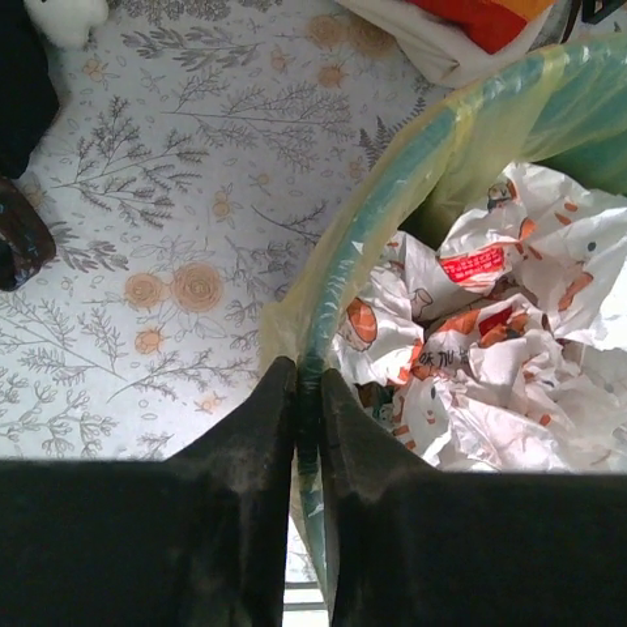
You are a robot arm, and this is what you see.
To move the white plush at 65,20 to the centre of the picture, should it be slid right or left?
right
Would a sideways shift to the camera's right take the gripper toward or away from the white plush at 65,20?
away from
